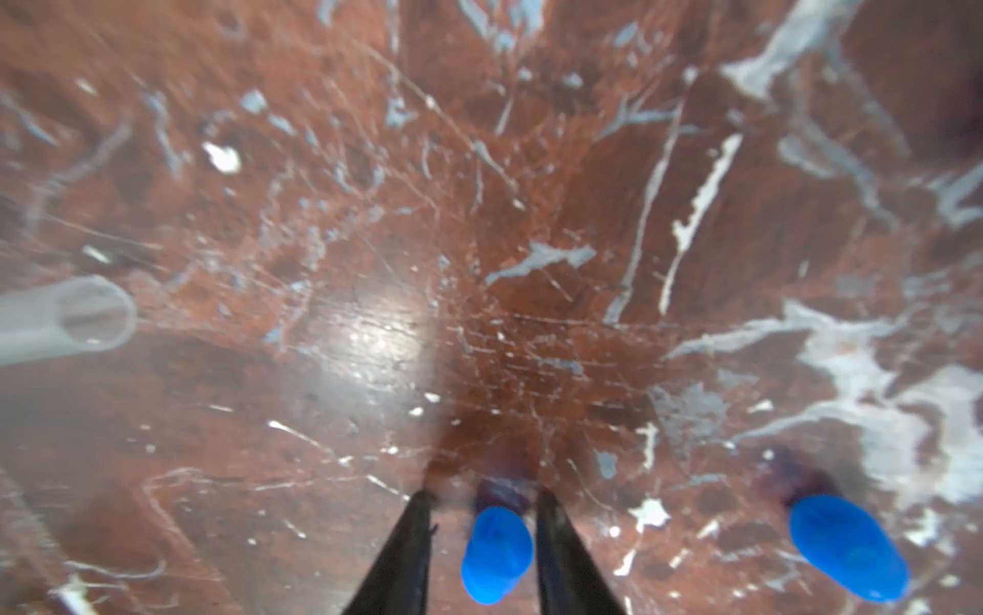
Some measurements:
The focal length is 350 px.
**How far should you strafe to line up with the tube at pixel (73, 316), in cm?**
left: 10.2 cm

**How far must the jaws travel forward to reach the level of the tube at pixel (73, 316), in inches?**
around 0.5 in

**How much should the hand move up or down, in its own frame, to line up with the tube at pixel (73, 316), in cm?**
up: 4.8 cm

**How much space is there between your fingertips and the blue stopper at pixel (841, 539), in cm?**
around 8.2 cm

